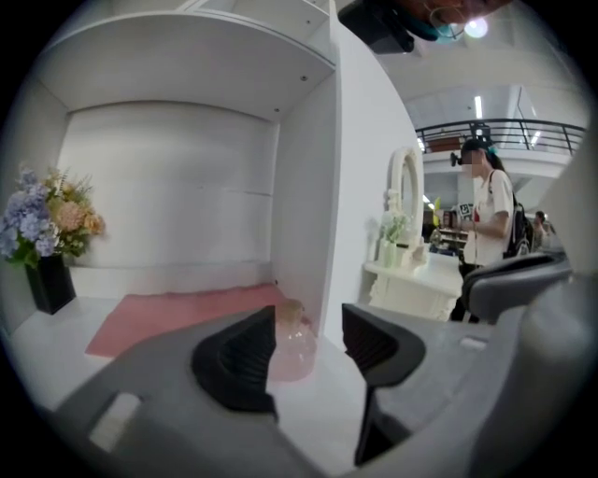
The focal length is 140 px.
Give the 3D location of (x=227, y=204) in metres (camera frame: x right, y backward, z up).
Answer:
(-0.196, -0.337, 0.087)

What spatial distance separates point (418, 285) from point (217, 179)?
82.4 centimetres

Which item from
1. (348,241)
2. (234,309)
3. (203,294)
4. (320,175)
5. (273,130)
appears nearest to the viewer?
(320,175)

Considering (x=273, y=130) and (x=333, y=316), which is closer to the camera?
(x=273, y=130)

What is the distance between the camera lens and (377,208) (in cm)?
74.1

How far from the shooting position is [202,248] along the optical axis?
0.312 metres

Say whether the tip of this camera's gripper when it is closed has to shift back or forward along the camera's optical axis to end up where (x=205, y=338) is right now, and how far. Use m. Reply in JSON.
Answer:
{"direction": "back", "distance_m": 0.063}

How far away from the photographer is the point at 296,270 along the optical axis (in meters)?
0.276

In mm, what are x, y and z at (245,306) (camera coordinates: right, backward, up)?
(-121, -267, -144)

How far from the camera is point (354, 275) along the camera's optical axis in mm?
687

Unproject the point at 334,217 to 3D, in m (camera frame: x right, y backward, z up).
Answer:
(0.044, -0.195, 0.030)

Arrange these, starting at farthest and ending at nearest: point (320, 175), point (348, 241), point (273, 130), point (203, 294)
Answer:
point (348, 241) > point (273, 130) > point (203, 294) > point (320, 175)

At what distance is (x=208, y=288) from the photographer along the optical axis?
0.315m

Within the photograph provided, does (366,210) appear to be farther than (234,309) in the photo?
Yes

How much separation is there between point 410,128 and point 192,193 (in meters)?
2.079

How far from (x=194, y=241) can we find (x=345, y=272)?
0.597 meters

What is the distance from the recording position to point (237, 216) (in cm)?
35.6

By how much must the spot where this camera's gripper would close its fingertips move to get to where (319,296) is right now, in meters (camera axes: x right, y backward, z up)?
(0.019, -0.108, -0.041)

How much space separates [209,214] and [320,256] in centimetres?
29.2

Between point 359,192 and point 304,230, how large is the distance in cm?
50.2

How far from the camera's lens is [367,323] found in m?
0.061

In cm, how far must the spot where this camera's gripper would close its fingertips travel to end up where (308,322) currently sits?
16.2

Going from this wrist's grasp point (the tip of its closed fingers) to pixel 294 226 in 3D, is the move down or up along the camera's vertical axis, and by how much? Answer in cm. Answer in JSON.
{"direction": "up", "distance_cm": 7.7}

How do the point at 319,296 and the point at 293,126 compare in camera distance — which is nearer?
the point at 319,296

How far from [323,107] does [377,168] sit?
26.19 inches

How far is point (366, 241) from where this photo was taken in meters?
0.706

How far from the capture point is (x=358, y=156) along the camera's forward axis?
59.8cm
